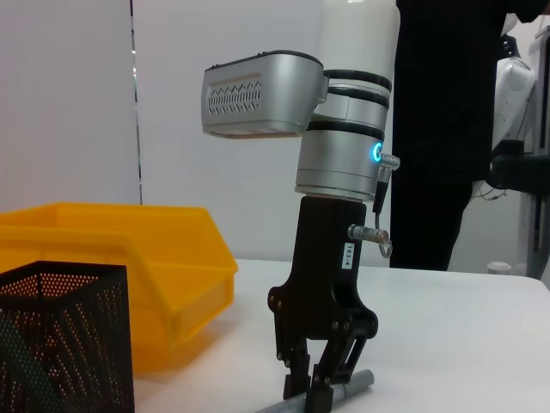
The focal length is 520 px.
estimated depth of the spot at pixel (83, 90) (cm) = 72.1
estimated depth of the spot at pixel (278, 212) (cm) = 81.1
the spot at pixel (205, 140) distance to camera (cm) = 82.0
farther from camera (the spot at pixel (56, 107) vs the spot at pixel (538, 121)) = spot at pixel (538, 121)
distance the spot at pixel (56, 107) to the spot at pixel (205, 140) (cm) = 22.8
